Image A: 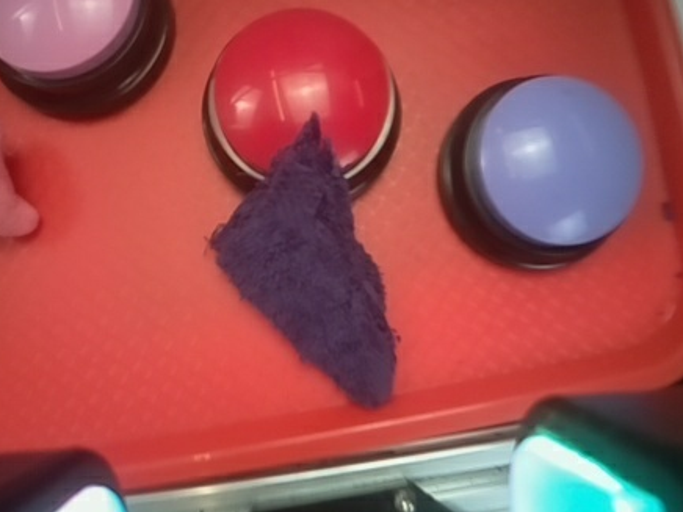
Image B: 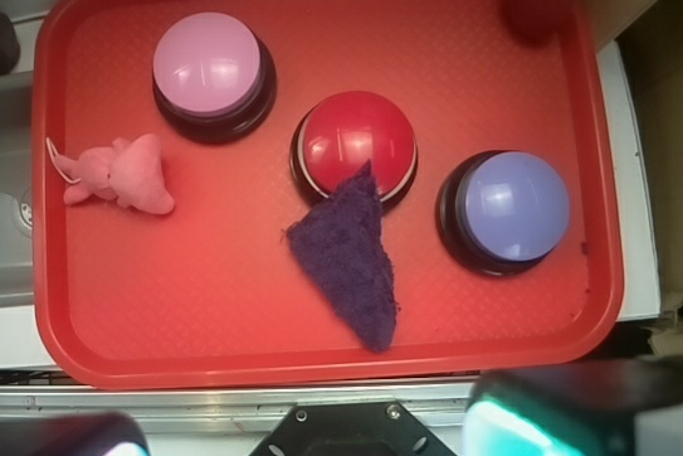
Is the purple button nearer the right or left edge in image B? left
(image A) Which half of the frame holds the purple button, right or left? right
